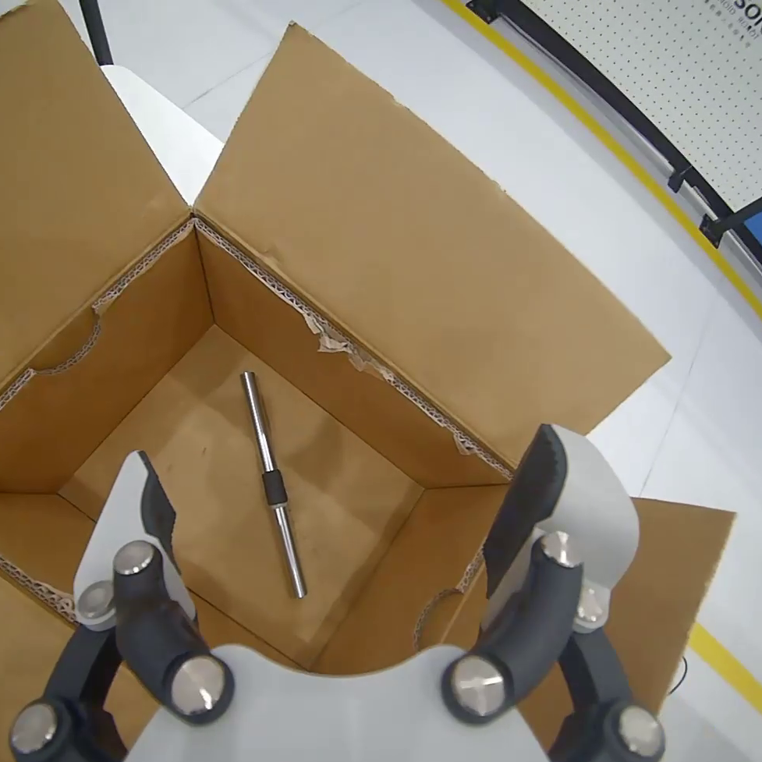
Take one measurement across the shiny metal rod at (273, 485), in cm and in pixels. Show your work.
Actual size: about 21.8 cm
Edge pixels: (245, 372), (301, 597)
Size in the image = sqrt((301 - 245)^2 + (597 - 372)^2) = 232 px
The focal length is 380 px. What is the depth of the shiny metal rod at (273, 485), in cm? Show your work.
Distance from the camera = focal length * actual size / size in the image = 380 * 21.8 / 232 = 35.7 cm
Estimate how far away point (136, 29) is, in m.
1.070
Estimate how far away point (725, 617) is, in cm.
128.7
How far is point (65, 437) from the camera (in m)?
0.283
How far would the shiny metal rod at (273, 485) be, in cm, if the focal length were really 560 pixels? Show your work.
Distance from the camera = focal length * actual size / size in the image = 560 * 21.8 / 232 = 52.6 cm
